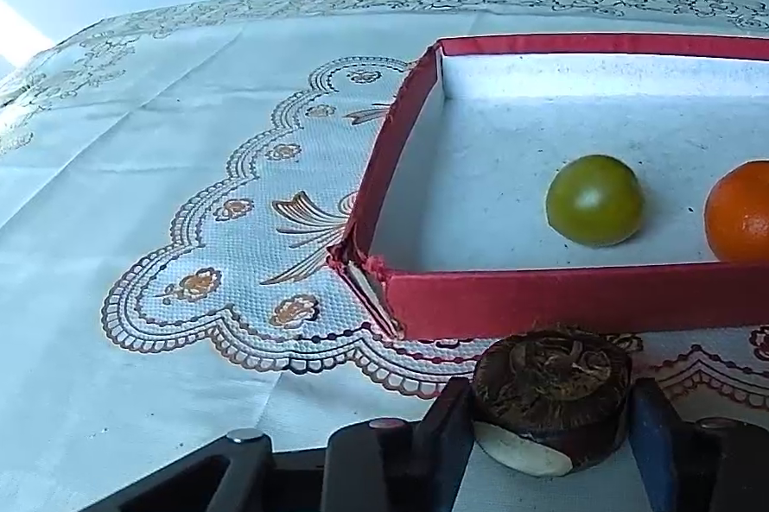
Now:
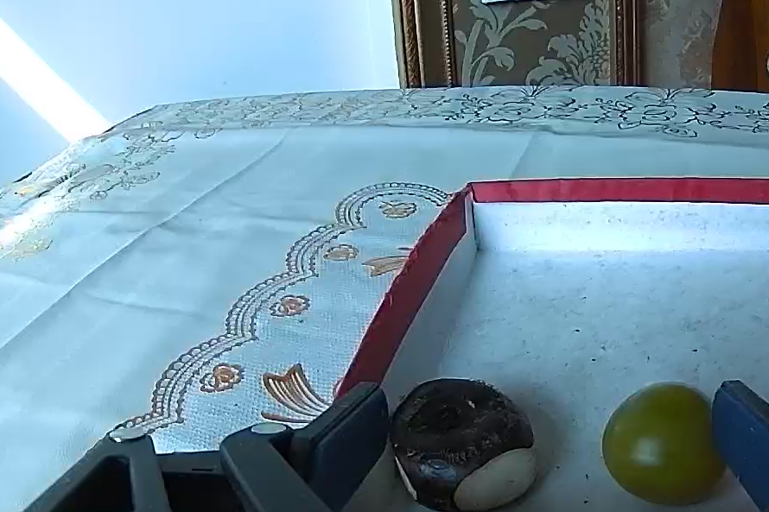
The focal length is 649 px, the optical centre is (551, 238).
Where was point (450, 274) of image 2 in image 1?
[427, 115]
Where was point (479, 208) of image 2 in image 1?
[447, 61]
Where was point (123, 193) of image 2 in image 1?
[93, 90]
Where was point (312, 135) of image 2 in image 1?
[268, 27]
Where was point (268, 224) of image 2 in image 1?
[245, 95]
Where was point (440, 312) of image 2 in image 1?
[424, 139]
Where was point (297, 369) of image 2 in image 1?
[302, 195]
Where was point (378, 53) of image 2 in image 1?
out of view
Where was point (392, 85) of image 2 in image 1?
out of view
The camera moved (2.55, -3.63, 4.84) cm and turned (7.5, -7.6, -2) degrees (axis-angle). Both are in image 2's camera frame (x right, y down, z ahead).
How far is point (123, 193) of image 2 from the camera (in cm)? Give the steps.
Match in image 1: (93, 90)
Lens distortion: too large to triangulate
Depth: about 40.6 cm
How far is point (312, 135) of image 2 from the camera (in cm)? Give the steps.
Match in image 1: (268, 27)
Lens distortion: too large to triangulate
Depth: about 49.2 cm
